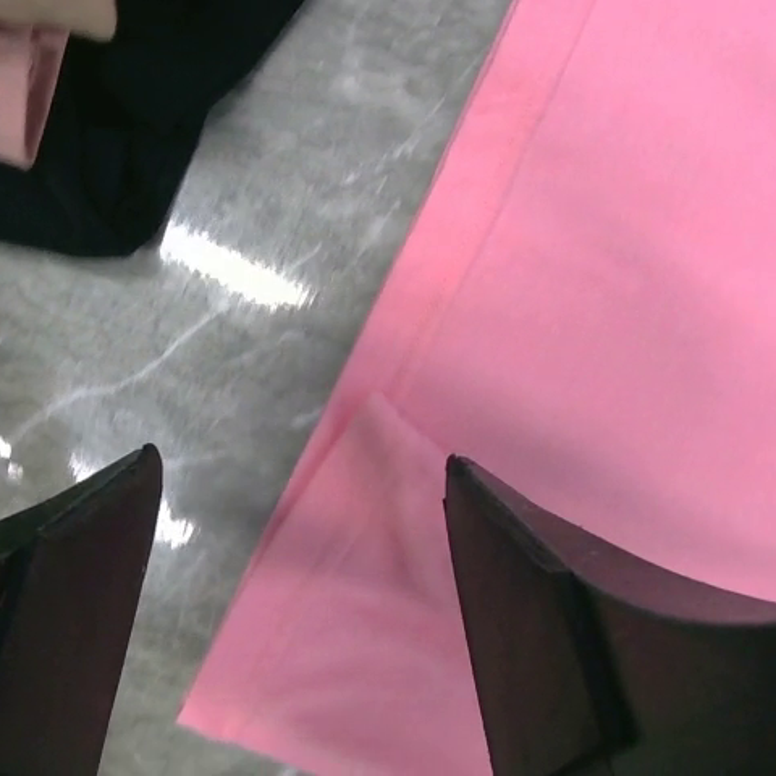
1. If this photo were flipped vertically, which side would the black cloth @ (x=136, y=96) be on, left or right?
left
2. Which way should the camera pan to bring the black cloth @ (x=136, y=96) to the centre of the view, left or right?
left
